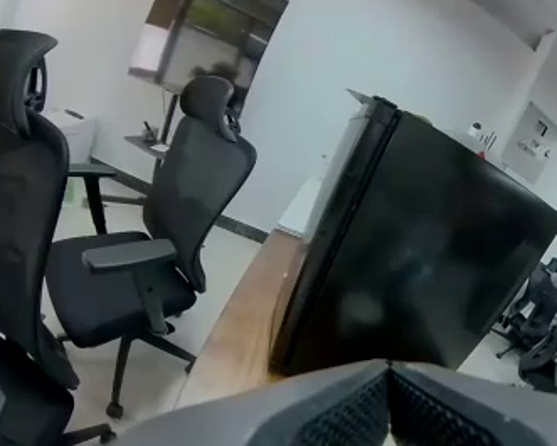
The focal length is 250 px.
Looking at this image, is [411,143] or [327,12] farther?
[327,12]

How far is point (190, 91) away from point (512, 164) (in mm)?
2190

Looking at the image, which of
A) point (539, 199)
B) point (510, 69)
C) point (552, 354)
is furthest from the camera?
point (510, 69)

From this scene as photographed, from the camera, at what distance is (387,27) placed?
60.63 inches

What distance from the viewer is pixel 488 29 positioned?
4.302 ft

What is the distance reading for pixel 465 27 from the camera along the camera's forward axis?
4.488 feet

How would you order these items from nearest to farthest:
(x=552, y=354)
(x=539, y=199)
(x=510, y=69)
(x=539, y=199), (x=552, y=354), (x=510, y=69)

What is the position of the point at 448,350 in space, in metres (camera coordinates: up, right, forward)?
(-0.247, 0.299, 0.364)

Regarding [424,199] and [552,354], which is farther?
[552,354]

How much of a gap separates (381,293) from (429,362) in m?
0.211

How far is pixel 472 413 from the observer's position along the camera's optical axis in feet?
0.154

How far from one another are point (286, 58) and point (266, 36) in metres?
0.505

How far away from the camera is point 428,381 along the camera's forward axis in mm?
72

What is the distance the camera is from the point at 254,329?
536 mm

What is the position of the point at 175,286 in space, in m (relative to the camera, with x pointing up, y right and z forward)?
(-0.227, -0.388, 0.978)

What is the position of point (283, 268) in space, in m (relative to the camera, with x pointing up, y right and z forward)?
(-0.134, 0.012, 0.768)

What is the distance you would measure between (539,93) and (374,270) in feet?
7.685

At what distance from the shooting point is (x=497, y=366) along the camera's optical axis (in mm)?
1415

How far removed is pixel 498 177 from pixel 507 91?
2187 mm

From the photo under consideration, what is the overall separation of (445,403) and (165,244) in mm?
771

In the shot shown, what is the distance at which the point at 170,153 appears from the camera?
1094 mm

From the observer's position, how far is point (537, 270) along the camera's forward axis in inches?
56.23

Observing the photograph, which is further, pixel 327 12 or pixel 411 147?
pixel 327 12
